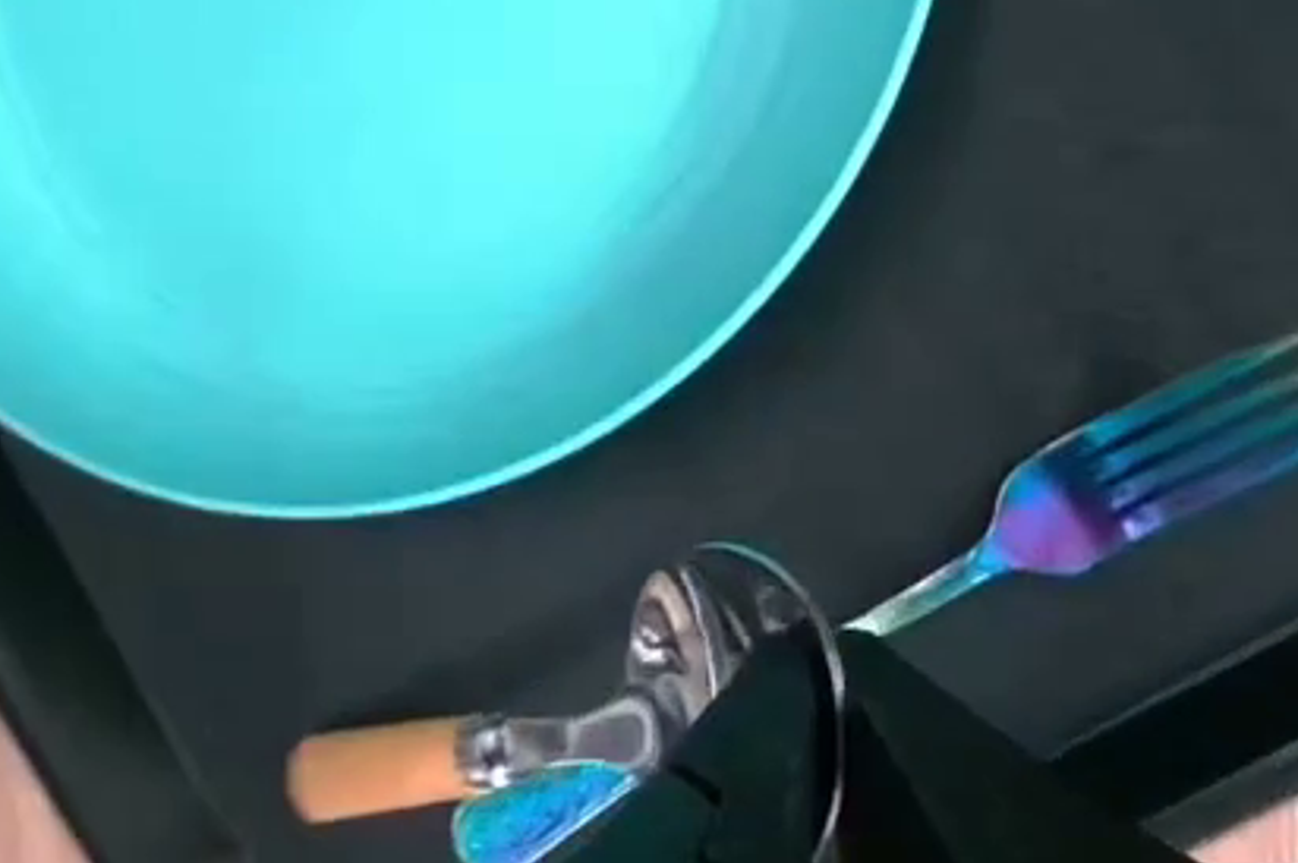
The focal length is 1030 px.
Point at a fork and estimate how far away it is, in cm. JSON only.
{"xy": [1255, 414], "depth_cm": 20.3}
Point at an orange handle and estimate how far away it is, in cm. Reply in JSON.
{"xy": [367, 770], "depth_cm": 23.7}
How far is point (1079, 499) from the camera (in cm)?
20.8
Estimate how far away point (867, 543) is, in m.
0.22
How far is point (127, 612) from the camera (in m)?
0.25
